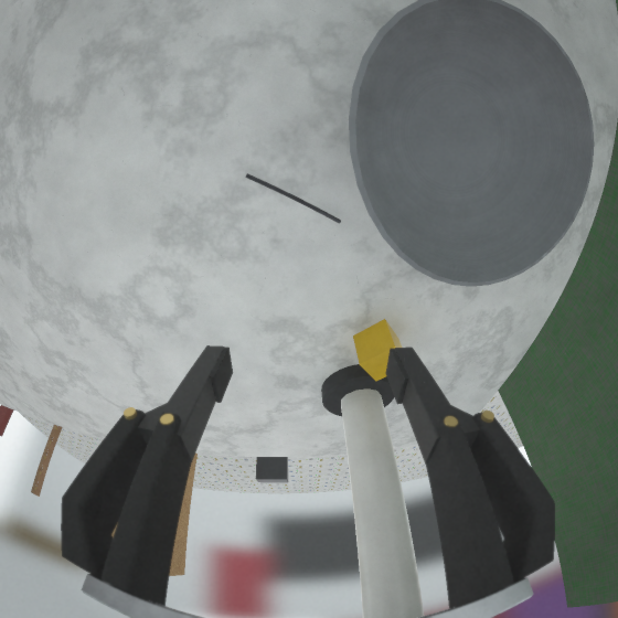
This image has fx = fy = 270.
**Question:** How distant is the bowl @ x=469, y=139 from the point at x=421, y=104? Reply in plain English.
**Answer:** Close to 4.4 cm.

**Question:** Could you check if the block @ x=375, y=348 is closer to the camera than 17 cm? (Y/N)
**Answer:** N.

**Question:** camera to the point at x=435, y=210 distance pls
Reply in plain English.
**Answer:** 16.7 cm, roughly.

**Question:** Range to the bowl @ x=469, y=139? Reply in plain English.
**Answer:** 14.0 cm or so.

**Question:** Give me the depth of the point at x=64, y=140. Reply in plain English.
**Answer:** 11.8 cm.

